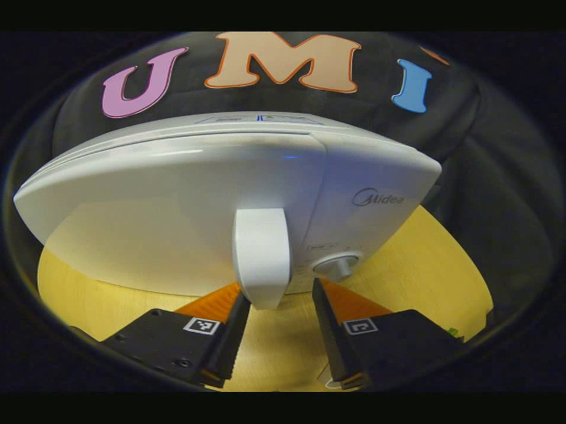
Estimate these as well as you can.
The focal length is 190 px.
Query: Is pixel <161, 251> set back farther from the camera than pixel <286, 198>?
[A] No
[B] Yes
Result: B
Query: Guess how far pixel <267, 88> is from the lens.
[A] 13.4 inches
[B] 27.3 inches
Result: A
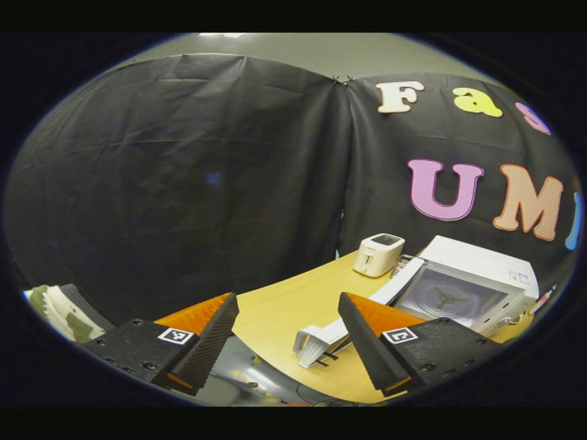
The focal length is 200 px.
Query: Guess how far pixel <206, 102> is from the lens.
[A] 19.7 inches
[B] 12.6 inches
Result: A
